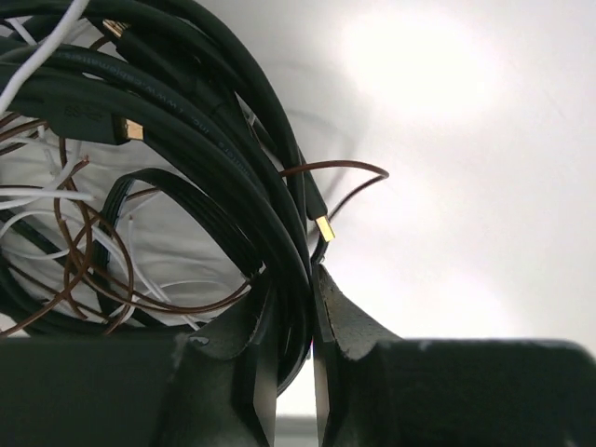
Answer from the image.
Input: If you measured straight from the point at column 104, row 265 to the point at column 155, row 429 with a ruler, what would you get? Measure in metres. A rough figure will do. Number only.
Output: 0.16
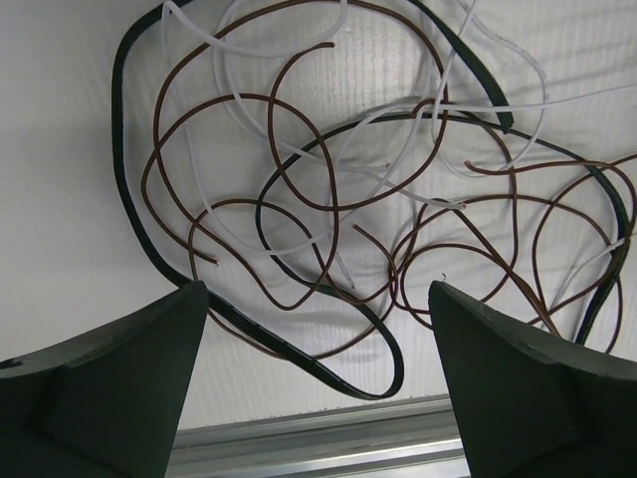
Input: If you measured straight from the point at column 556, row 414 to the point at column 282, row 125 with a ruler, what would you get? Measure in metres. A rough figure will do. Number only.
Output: 0.13
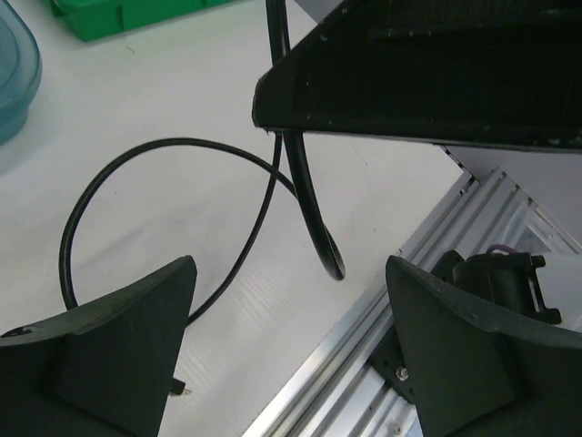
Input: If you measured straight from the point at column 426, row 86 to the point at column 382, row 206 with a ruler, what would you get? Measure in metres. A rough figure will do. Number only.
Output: 0.41
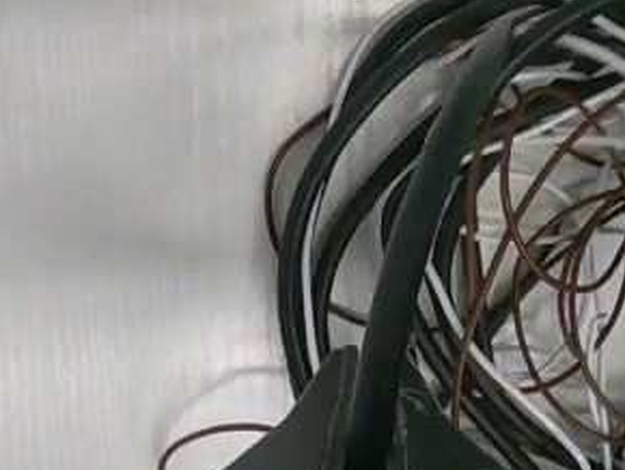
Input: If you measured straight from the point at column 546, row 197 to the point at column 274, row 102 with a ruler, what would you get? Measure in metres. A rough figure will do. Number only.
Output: 0.08
